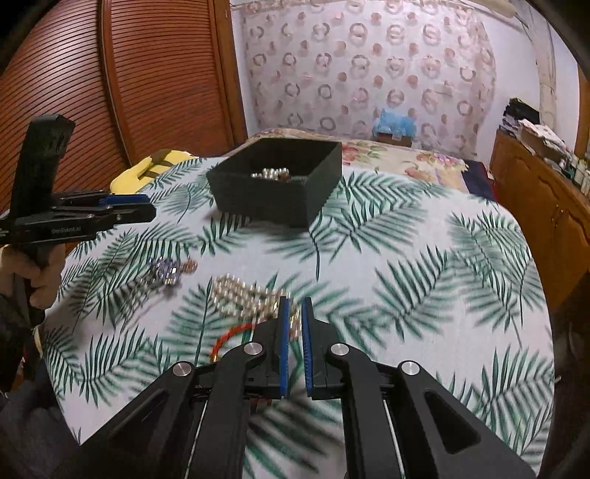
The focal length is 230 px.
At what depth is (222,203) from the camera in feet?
0.88

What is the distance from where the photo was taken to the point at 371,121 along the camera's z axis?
1.72 m

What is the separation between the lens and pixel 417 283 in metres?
0.17

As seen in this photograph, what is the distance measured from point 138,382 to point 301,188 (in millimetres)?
221

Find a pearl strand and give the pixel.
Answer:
[243,295]

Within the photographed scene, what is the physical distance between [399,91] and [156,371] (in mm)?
2175

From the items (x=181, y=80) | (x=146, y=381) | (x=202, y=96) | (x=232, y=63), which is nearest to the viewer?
(x=146, y=381)

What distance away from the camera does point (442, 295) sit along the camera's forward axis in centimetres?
16.1

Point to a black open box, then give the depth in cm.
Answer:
[277,199], 22.4 cm

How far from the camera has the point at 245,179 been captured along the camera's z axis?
223 millimetres

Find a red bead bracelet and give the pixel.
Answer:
(232, 337)

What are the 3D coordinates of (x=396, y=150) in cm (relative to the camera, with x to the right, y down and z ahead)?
(58.1, -55.7, 111.3)

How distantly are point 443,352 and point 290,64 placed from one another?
228.8cm

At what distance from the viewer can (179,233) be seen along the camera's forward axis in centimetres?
25.9

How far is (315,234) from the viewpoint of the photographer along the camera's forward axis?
231mm

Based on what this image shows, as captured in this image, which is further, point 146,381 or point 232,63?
point 232,63

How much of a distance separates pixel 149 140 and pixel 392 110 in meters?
1.85

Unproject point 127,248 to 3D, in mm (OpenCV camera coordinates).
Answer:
(-229, -1, 251)

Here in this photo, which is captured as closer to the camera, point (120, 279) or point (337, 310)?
point (337, 310)

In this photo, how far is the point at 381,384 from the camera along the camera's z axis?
6.5 cm
